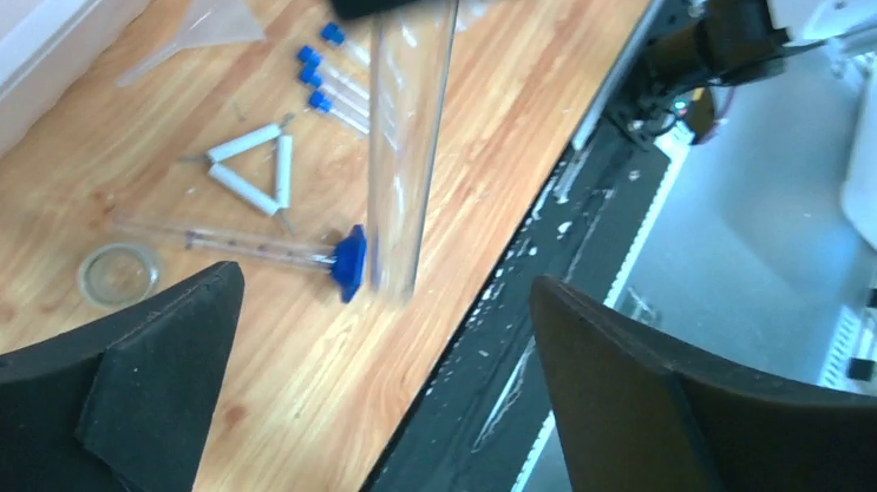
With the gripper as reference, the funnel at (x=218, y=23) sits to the left.
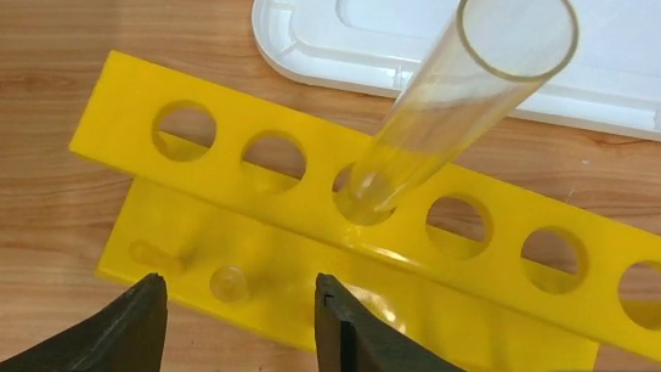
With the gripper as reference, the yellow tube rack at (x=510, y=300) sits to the right.
